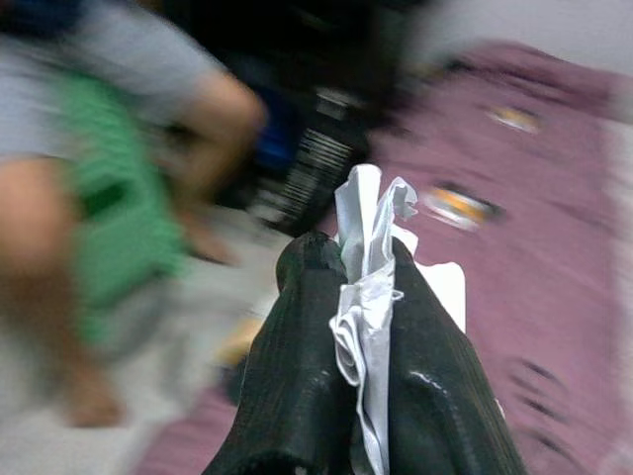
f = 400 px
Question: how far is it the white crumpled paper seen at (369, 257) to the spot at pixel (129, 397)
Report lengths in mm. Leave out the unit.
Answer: 952

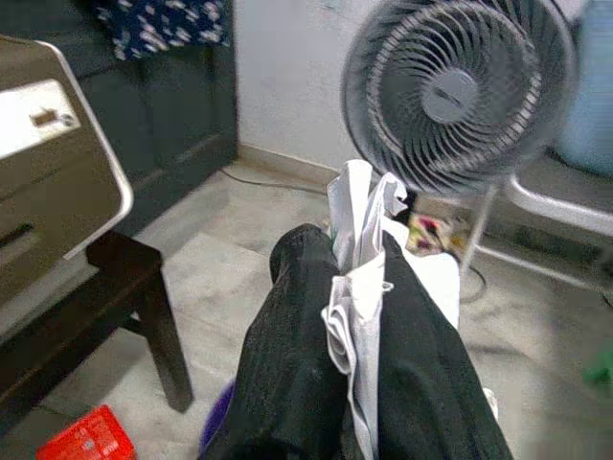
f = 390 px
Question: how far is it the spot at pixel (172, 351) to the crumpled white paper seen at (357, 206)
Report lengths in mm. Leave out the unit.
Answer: 688

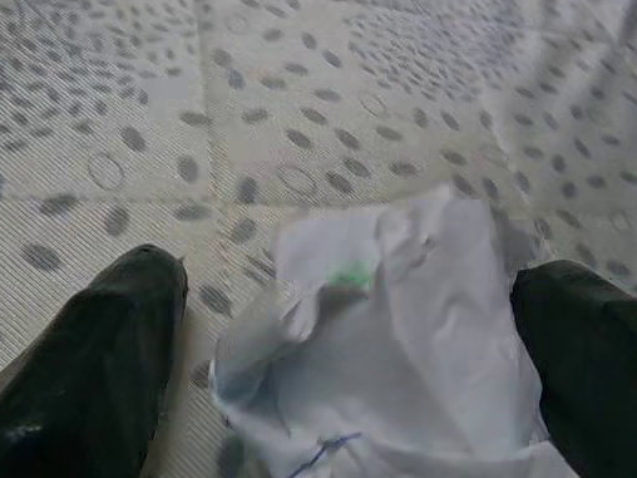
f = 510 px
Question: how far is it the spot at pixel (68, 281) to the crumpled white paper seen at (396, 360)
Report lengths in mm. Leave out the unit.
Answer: 70

